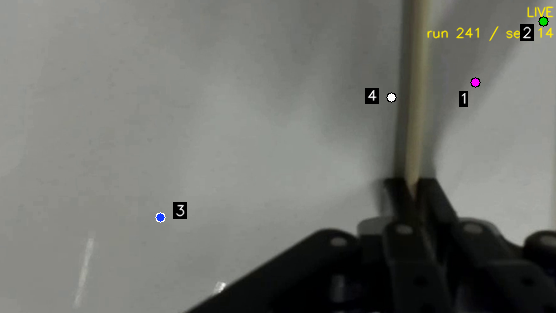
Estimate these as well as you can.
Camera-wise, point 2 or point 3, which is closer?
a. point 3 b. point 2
b
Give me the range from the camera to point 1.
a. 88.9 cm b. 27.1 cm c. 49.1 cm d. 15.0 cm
d
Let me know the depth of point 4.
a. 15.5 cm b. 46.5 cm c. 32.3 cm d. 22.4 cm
a
